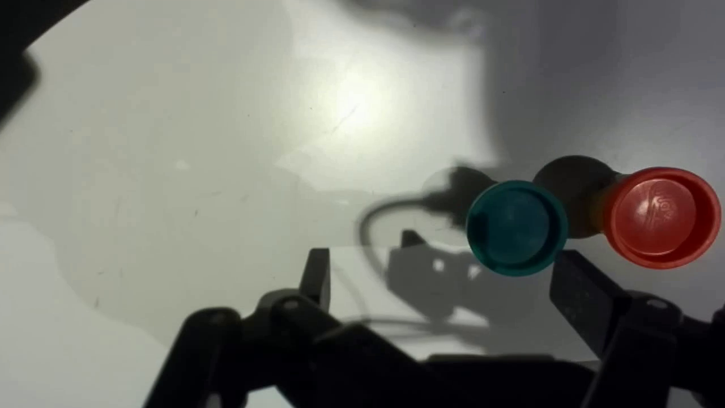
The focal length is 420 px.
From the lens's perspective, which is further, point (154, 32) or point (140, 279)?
point (140, 279)

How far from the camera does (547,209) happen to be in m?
0.216

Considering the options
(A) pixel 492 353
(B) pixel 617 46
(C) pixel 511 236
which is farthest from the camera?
(A) pixel 492 353

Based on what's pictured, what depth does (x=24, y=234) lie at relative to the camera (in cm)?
33.2

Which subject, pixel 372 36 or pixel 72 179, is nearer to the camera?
pixel 372 36

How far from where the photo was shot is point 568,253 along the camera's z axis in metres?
0.151

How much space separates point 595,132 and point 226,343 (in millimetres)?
246

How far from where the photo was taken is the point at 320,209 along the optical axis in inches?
11.43

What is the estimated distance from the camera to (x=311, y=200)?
29.0 cm

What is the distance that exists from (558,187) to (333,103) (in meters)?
0.155

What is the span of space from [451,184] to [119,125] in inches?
9.57

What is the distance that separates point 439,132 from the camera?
0.269m

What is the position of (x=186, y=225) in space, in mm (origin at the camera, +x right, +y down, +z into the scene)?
(-132, 14, 309)

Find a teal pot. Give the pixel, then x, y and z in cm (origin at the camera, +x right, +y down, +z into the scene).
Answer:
(516, 228), at (8.1, 1.2, 22.2)

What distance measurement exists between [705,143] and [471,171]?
135 mm

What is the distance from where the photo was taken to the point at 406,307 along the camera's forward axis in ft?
0.955

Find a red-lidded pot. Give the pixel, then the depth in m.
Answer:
(660, 218), 0.208 m

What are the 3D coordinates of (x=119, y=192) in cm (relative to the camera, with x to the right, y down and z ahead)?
(-18.4, -1.1, 31.3)

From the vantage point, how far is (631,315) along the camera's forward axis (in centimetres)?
10.9
